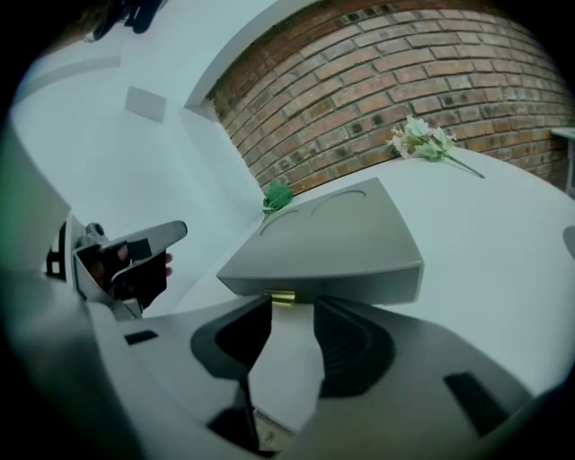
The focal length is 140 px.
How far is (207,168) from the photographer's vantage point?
48.1cm

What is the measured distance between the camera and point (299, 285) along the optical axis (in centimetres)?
11.0

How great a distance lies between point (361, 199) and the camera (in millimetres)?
156

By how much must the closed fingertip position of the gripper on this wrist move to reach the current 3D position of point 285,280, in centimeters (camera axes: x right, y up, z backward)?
(0.1, 0.7, -0.7)

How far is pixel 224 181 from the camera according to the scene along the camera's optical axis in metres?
0.534

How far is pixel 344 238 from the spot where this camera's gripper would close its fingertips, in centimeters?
7.0

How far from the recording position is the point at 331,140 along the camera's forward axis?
0.440 m

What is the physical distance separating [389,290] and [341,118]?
1.760 ft

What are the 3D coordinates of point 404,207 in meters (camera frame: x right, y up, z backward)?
(0.180, 0.033, -0.179)

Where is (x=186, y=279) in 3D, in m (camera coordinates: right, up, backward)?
(-0.425, -0.207, -0.443)

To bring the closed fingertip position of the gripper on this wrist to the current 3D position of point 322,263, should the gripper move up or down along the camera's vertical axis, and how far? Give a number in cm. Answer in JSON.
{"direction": "up", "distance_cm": 2.5}

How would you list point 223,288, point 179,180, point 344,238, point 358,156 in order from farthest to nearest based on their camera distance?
point 179,180
point 358,156
point 223,288
point 344,238

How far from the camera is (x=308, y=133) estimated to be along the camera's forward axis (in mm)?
454

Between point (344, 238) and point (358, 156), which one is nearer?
point (344, 238)

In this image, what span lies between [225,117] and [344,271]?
808 millimetres

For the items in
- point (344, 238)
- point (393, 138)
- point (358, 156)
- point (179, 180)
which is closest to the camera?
point (344, 238)

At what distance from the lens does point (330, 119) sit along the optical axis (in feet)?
1.304

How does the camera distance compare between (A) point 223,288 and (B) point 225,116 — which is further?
(B) point 225,116

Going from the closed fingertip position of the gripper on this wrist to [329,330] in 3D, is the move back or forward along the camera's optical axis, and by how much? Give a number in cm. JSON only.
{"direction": "back", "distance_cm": 3.1}

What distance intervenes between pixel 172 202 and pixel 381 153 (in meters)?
0.838

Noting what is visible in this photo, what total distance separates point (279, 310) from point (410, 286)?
134 mm

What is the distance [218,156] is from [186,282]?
556 millimetres

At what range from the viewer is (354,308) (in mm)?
69

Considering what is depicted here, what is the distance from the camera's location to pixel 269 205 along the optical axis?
536 mm

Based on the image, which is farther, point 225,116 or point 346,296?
point 225,116

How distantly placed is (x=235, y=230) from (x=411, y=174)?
0.630 m

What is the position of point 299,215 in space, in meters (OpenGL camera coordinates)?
(0.012, 0.021, -0.219)
